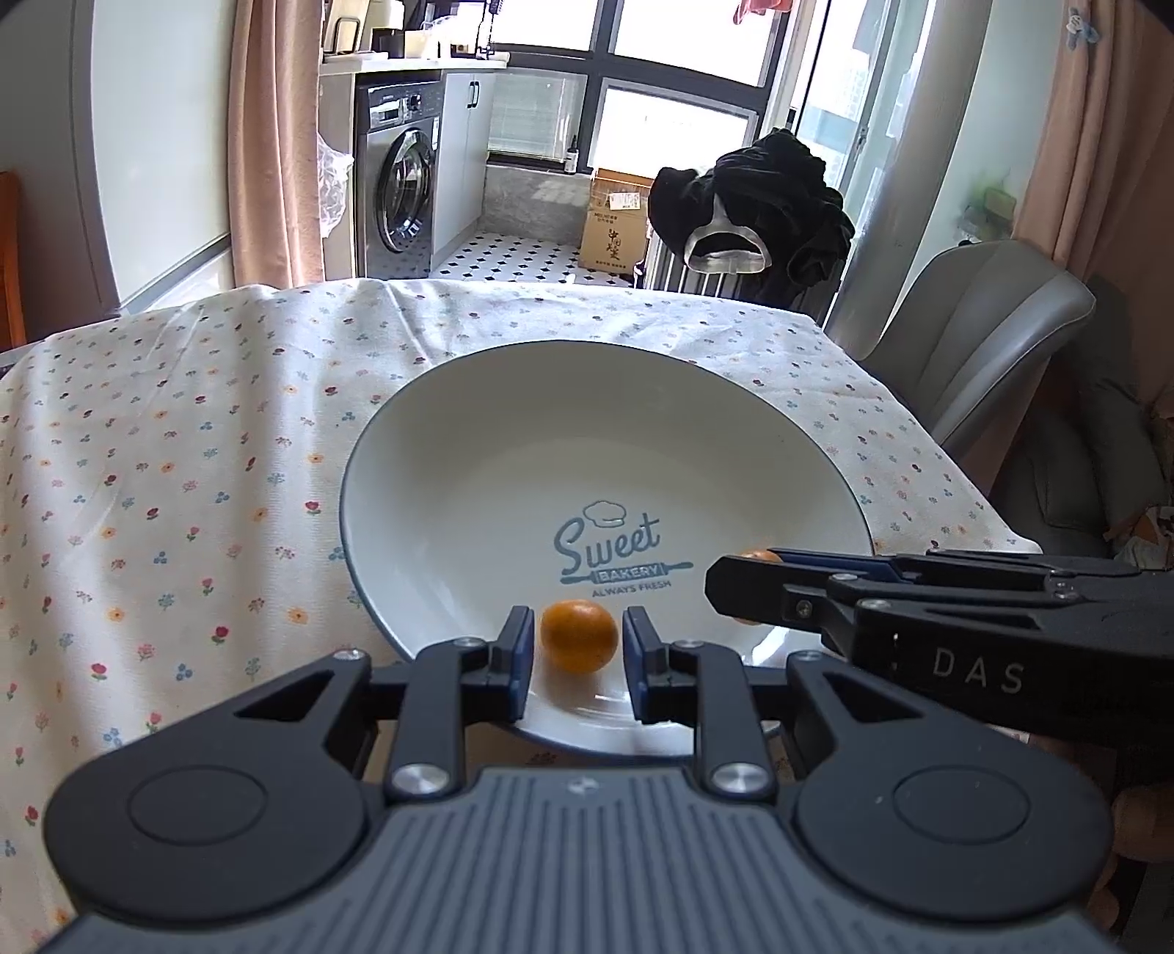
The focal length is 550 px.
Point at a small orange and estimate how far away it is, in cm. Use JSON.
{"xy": [580, 634], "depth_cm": 16.8}
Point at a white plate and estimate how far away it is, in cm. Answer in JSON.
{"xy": [540, 475], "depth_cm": 24.5}
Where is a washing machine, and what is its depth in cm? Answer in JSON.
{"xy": [397, 120], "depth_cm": 132.6}
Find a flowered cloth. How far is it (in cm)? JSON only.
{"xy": [173, 452], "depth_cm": 22.4}
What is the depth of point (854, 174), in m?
1.179
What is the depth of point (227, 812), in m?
0.045
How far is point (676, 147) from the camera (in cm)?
231.1
